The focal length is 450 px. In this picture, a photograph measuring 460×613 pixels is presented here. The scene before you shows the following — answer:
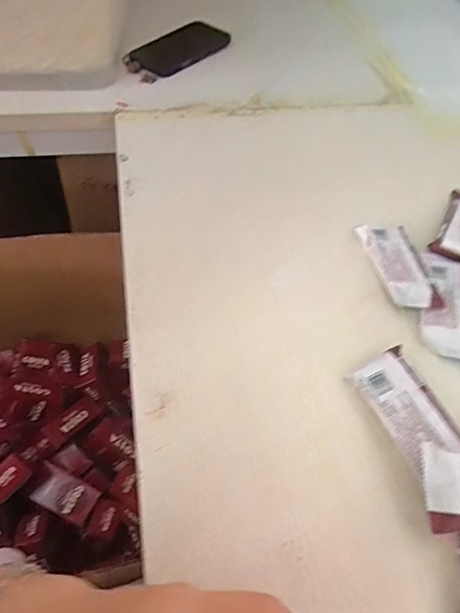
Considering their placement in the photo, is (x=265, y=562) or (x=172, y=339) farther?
(x=172, y=339)

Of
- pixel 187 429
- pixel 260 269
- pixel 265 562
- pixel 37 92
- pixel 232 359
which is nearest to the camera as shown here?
pixel 265 562

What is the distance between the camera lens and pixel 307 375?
0.368 meters

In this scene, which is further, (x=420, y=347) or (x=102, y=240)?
(x=102, y=240)

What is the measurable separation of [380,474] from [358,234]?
238mm

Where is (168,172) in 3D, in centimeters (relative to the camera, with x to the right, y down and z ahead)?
(-7.1, -15.4, 51.4)

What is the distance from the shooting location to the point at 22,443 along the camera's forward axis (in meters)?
0.729

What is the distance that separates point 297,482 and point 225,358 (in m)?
0.112

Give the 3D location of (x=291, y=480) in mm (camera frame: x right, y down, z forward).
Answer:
(44, 123, 317)

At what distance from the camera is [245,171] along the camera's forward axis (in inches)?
19.86

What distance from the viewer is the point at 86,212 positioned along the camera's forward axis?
2.805 ft

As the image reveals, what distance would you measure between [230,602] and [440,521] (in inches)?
6.22

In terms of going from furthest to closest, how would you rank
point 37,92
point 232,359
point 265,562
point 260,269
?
1. point 37,92
2. point 260,269
3. point 232,359
4. point 265,562

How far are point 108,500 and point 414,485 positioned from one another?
21.01 inches

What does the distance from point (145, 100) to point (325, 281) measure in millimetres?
385

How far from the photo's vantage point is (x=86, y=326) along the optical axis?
838mm

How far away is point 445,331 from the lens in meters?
0.383

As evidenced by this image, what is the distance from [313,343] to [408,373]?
80 millimetres

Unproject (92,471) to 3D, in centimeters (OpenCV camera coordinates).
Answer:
(-23.1, 27.7, 75.3)

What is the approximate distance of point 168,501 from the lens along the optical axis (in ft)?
1.001

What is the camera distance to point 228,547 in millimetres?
290

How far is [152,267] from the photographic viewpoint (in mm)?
418
